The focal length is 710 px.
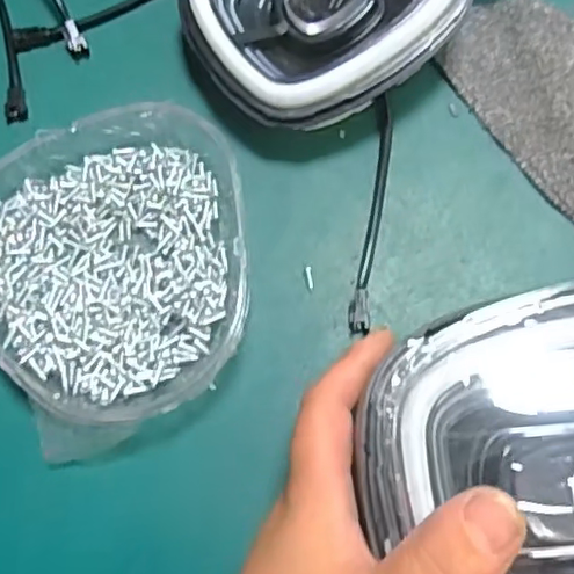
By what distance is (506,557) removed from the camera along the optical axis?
214mm

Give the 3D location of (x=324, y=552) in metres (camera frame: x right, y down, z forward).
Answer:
(0.012, 0.084, 0.245)

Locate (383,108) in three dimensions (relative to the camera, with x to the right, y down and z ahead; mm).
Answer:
(52, -96, 373)

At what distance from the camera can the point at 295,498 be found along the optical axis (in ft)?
0.87

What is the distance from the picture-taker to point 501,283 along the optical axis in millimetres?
347

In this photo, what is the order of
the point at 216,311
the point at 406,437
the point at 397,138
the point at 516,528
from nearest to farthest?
the point at 516,528
the point at 406,437
the point at 216,311
the point at 397,138

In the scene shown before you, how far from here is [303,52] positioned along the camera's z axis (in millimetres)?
377

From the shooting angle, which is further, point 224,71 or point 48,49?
point 48,49

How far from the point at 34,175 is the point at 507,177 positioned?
24.1cm

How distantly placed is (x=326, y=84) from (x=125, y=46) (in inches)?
5.17

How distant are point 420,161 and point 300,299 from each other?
96 mm

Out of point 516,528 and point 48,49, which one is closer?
point 516,528

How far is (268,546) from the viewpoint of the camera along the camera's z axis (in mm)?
257

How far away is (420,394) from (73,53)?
0.27 meters

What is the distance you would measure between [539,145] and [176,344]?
0.679 feet

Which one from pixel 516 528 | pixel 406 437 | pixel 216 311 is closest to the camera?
pixel 516 528

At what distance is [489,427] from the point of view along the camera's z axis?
278 millimetres

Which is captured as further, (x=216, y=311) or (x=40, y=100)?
(x=40, y=100)

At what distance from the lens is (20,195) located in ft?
1.17

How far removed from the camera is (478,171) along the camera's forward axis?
0.36 m

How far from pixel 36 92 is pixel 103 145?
0.06 meters

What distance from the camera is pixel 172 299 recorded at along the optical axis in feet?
1.12

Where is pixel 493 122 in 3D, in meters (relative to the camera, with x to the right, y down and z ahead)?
(0.110, -0.088, 0.367)
